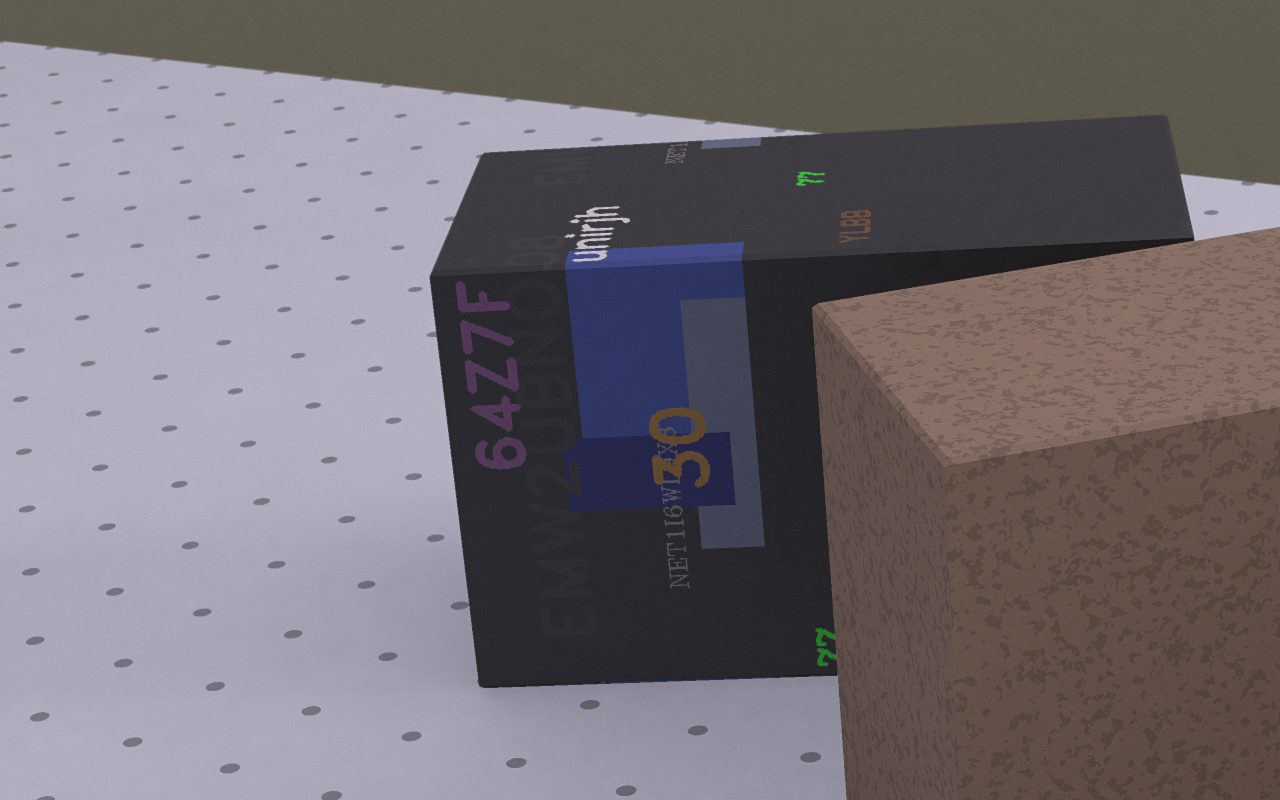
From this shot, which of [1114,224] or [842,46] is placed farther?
[842,46]

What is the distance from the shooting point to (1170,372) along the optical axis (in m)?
0.41

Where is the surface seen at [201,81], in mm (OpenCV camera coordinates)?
(-129, -94, 908)

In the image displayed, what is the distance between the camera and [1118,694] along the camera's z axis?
40.7 centimetres

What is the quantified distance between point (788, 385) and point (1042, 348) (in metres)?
0.10

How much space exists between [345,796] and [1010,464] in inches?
6.39

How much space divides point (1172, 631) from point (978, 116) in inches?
106.12

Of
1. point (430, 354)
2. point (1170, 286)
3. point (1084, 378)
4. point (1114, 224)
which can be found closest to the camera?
point (1084, 378)

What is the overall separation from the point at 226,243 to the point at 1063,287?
0.37 meters

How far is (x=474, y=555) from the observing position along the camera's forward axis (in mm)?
529

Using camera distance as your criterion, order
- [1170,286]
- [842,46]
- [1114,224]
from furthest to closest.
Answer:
[842,46], [1114,224], [1170,286]

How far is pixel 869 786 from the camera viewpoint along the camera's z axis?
1.502ft

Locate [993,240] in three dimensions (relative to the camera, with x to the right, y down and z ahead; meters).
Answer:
(0.057, -0.026, 0.499)

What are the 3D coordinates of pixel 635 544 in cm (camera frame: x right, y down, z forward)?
(-0.1, 2.5, 52.5)

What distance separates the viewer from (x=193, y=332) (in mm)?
715

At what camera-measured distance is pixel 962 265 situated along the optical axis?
0.50 meters

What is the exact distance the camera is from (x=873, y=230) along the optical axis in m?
0.51

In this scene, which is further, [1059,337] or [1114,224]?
[1114,224]

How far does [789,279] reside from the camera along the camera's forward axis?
50.4 cm

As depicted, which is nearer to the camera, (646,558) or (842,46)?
(646,558)

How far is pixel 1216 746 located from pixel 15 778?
0.21 meters

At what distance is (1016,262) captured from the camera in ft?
1.64

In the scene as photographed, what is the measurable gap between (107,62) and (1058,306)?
55.6 centimetres
